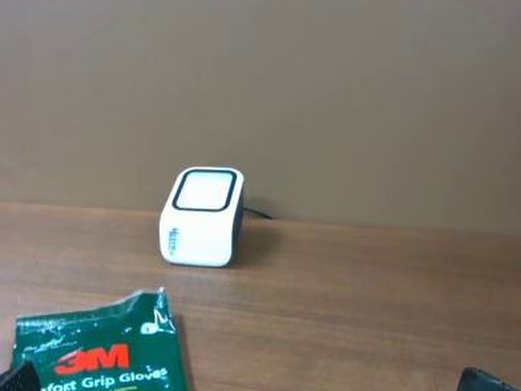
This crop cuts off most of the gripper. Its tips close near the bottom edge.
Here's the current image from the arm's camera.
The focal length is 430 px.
the teal packet located at (101, 351) forward distance from tips along the gripper's axis: 21.3 cm
side offset from the fingertips to the teal packet located at (101, 351): left 12.3 cm
